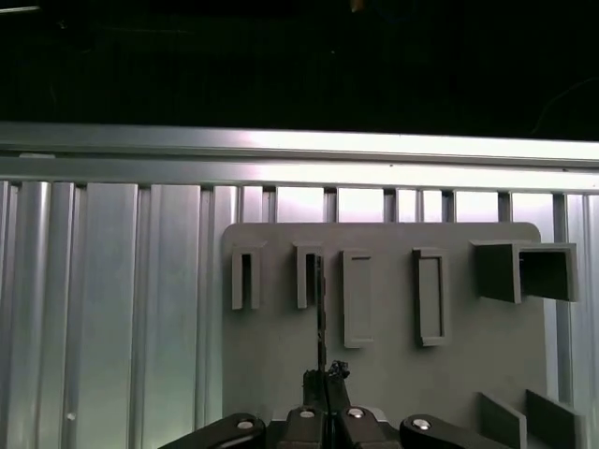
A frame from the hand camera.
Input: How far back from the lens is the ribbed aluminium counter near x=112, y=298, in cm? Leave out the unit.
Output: 22.8
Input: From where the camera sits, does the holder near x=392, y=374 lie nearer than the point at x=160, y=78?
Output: Yep.
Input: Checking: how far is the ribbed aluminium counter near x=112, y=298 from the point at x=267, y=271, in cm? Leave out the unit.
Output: 9.7
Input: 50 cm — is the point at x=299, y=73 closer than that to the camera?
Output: Nope.
